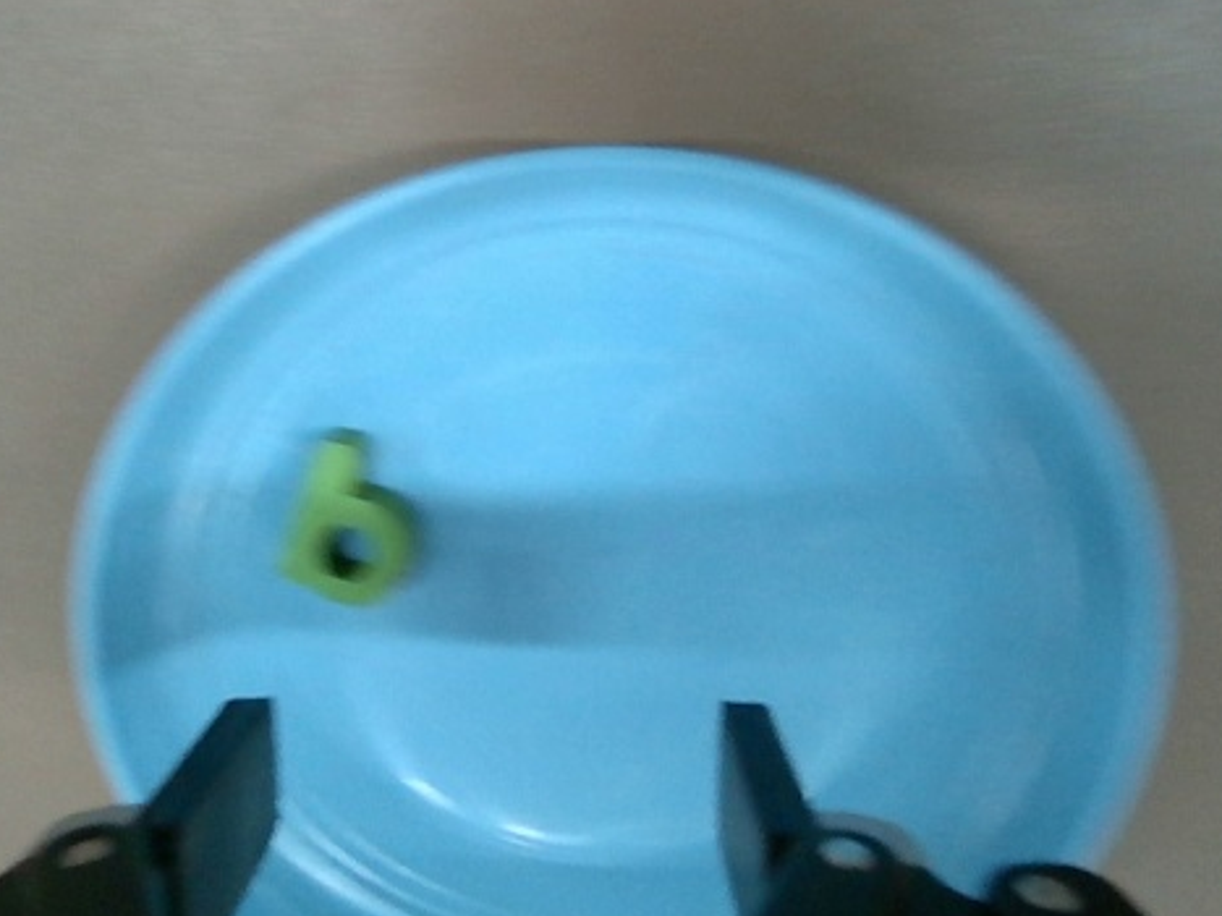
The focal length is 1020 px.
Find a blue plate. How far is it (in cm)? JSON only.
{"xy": [720, 438], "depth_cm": 19.4}
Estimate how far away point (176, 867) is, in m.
0.118
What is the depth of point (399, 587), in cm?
20.7
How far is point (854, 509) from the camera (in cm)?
19.7
